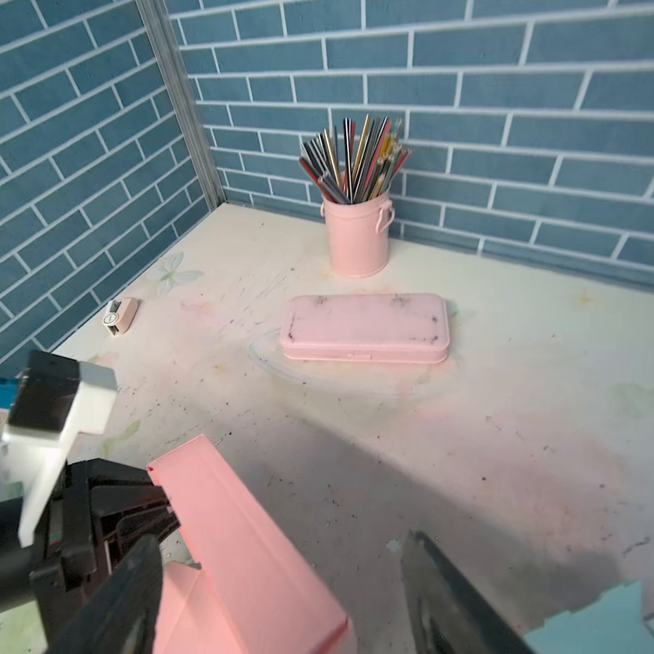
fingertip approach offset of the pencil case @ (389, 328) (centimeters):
35
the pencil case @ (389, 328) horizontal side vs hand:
right
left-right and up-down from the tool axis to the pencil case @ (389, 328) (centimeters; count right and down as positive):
(14, 10)
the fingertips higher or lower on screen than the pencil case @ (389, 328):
lower
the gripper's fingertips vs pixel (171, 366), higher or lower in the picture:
lower
